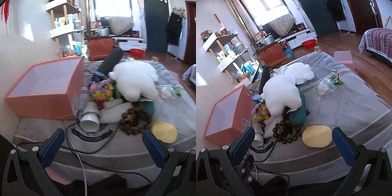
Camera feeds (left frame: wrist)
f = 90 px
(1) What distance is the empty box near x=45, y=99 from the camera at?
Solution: 21.3cm
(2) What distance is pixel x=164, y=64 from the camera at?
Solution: 149.2cm
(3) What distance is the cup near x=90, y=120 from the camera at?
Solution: 24.2cm
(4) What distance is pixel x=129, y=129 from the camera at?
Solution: 23.4cm
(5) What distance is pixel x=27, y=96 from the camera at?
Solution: 20.5cm
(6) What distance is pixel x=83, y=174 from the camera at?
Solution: 16.7cm
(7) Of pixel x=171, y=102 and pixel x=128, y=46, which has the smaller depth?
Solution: Pixel x=171, y=102
